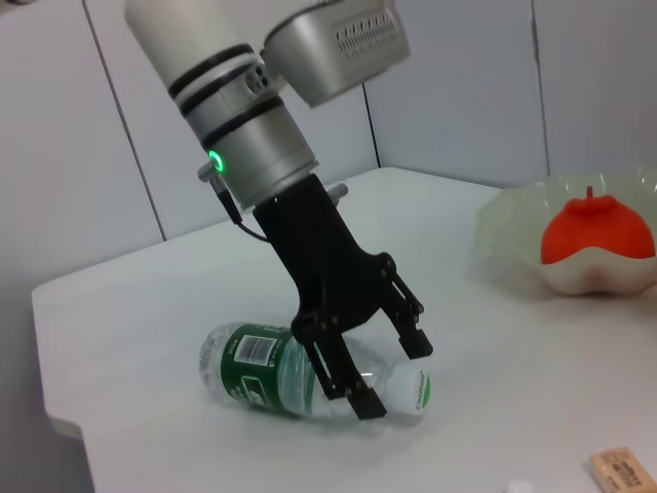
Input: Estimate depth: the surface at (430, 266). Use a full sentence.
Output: In this image, the depth of the surface at (430, 266) is roughly 66.2 centimeters.
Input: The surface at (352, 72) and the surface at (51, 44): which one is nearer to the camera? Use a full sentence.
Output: Depth-wise, of the surface at (352, 72) and the surface at (51, 44), the nearer is the surface at (352, 72).
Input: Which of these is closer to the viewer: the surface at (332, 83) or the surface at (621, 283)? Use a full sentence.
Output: Comparing how far the surface at (332, 83) and the surface at (621, 283) are from the camera, the nearer is the surface at (332, 83).
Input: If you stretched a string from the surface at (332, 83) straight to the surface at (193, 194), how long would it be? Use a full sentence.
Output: The estimated distance from the surface at (193, 194) to the surface at (332, 83) is 68.2 centimeters.
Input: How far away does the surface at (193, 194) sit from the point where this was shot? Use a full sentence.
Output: The distance from the camera to the surface at (193, 194) is 97.0 centimeters.
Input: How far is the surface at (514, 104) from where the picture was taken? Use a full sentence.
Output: The surface at (514, 104) has a depth from the camera of 78.0 centimeters.
